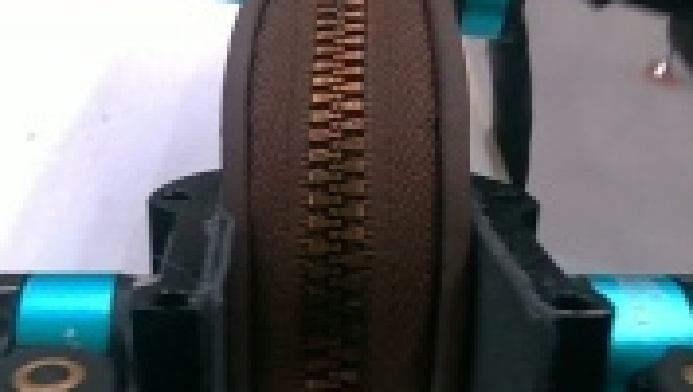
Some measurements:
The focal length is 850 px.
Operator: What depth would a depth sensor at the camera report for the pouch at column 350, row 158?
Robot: 9.2 centimeters
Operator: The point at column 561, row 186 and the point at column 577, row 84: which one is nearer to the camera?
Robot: The point at column 561, row 186
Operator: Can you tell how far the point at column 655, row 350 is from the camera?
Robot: 8.7 centimeters
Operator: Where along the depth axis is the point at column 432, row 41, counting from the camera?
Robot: 9.8 centimeters
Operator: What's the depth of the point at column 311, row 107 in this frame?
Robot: 9.4 centimeters
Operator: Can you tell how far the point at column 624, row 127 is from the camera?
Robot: 197.3 centimeters
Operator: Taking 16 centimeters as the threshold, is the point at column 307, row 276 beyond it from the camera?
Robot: No
